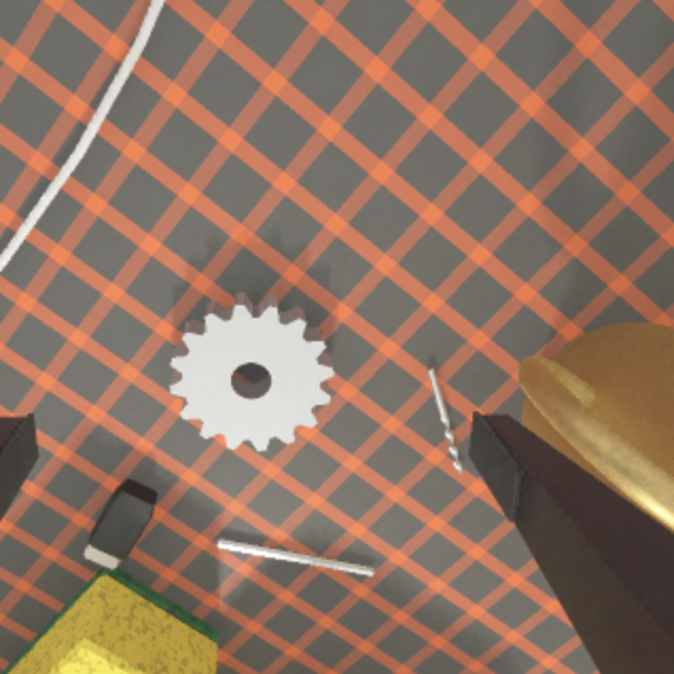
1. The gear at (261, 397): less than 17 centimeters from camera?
no
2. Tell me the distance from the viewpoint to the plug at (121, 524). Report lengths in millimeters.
about 238 millimeters
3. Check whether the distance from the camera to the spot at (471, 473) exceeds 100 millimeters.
yes
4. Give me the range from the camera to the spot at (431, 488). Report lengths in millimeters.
about 261 millimeters
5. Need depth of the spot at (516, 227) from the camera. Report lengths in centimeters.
about 22 centimeters
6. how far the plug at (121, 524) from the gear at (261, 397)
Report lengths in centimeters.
about 8 centimeters
